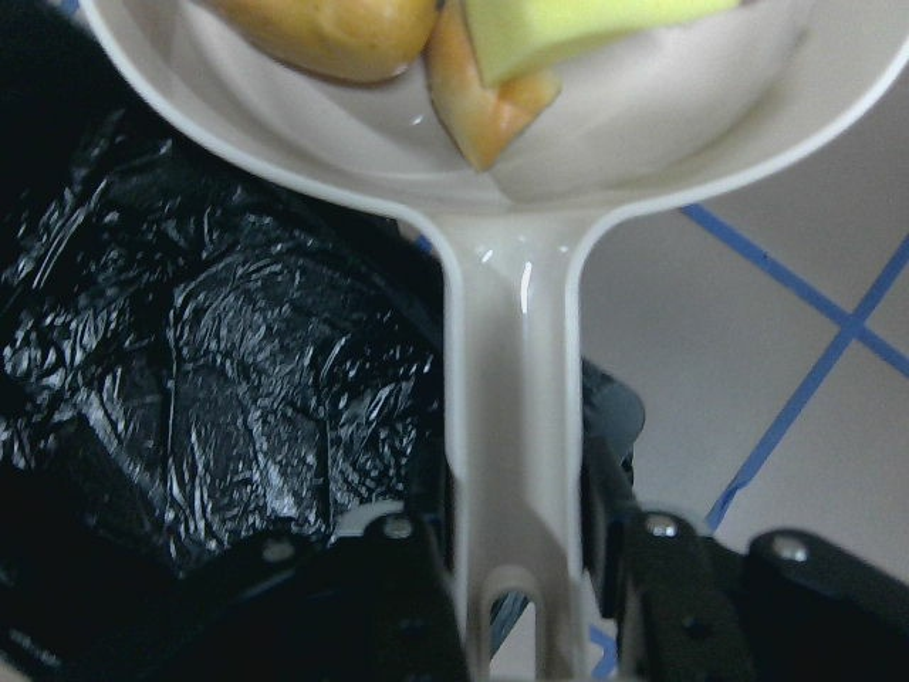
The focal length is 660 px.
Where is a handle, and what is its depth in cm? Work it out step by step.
Location: (513, 266)
Edge pixels: (515, 215), (515, 590)
Size in pixels = 590 - 215 = 375 px
True size: about 8.2 cm
Distance from the camera = focal length * true size / size in pixels = 660 * 8.2 / 375 = 14.4 cm
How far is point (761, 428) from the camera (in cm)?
39.3
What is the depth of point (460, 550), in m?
0.14
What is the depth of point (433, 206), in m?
0.16
